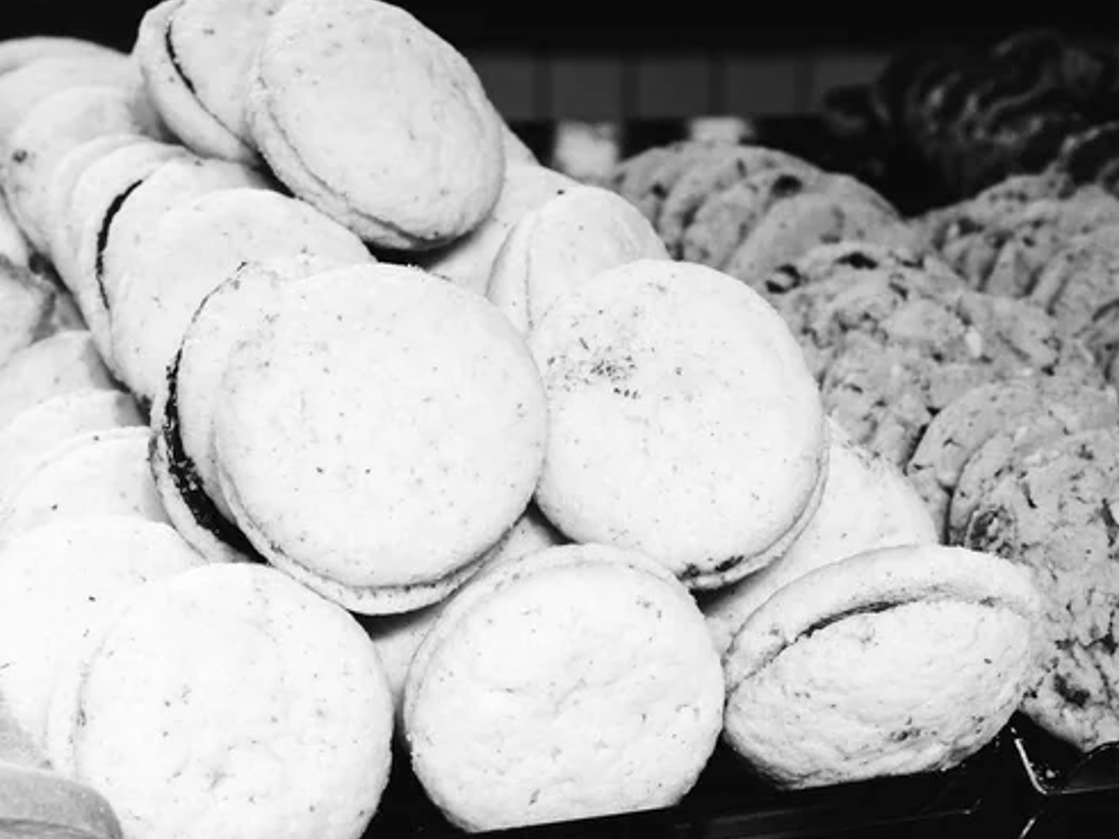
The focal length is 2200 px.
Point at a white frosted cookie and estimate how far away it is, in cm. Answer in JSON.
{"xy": [379, 434], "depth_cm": 46.9}
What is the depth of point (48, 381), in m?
0.626
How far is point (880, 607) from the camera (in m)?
0.478
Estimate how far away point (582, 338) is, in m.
0.508
